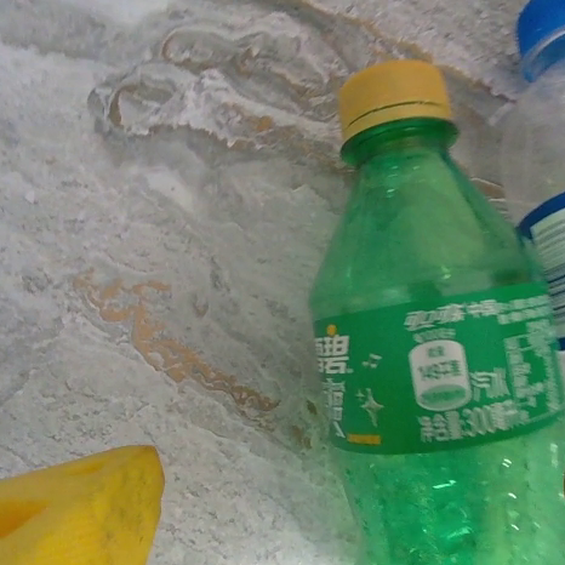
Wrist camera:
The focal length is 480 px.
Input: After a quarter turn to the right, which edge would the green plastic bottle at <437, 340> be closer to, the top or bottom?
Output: bottom
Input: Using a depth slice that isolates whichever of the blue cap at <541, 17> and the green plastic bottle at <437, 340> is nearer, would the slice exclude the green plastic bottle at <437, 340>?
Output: no
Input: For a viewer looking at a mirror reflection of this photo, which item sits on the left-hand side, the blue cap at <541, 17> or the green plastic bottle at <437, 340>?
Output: the blue cap
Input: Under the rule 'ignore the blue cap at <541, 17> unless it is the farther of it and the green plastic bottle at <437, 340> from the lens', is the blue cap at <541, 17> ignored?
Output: no
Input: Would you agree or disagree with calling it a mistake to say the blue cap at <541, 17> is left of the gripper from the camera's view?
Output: agree
